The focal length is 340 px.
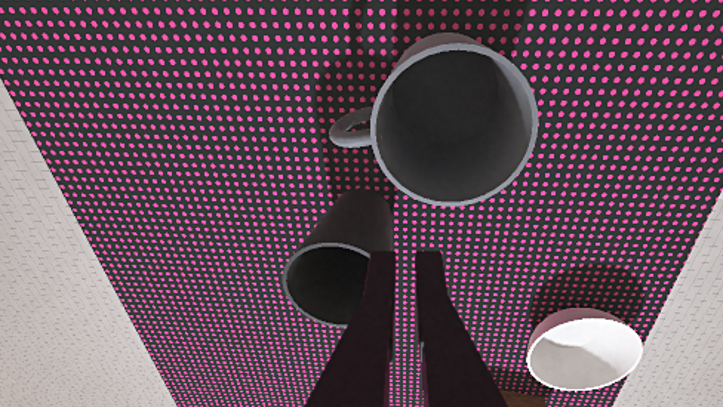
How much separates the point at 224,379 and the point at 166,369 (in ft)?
0.27

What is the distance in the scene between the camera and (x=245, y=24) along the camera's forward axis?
0.28 m

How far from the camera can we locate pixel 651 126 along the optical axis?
0.844ft

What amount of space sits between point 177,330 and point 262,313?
13.0 centimetres

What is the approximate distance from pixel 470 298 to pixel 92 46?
16.61 inches

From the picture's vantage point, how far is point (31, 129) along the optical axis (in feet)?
1.20

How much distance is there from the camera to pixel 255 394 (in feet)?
1.75

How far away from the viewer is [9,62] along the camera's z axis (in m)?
0.34

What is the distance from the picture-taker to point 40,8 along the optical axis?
30.7 centimetres

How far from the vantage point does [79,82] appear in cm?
33.3

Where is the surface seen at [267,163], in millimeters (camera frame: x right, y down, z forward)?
(-85, -38, 339)

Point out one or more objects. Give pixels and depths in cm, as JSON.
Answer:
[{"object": "cup", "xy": [338, 270], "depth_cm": 31.8}, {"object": "bowl", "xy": [582, 350], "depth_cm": 37.8}, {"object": "mug", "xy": [448, 122], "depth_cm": 28.4}]

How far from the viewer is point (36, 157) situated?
1572 mm

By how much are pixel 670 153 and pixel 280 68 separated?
0.34 meters

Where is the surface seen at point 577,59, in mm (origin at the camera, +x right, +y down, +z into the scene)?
(168, -111, 246)
